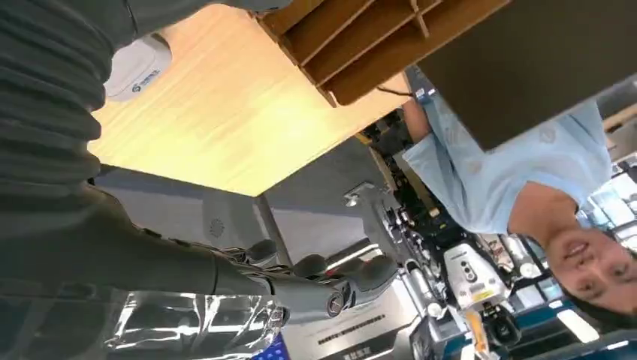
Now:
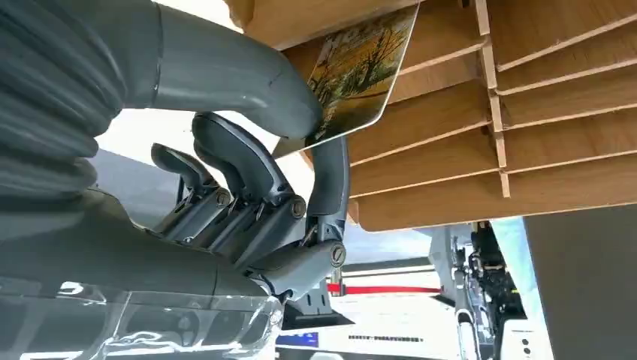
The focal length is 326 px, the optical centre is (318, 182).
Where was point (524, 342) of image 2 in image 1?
[463, 264]
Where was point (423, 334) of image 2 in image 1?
[384, 310]
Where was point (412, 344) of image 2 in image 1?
[377, 323]
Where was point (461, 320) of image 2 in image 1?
[410, 269]
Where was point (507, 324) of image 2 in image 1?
[446, 255]
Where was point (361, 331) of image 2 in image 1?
[328, 332]
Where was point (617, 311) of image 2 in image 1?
[504, 102]
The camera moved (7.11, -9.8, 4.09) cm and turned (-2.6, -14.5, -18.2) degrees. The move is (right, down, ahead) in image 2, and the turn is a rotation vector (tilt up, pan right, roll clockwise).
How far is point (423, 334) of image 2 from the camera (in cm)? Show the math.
Match in image 1: (384, 310)
Lens distortion: small
Without the rotation = (384, 310) rotated by (2.6, 14.5, 18.2) degrees = (428, 330)
Disparity in x = 428 - 423 = 5 px, too small to triangulate
Depth ≈ 724.7 cm
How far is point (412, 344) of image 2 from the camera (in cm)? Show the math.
Match in image 1: (377, 323)
Lens distortion: small
Without the rotation = (377, 323) rotated by (2.6, 14.5, 18.2) degrees = (416, 339)
Disparity in y = 339 - 344 = -5 px, too small to triangulate
Depth ≈ 727.3 cm
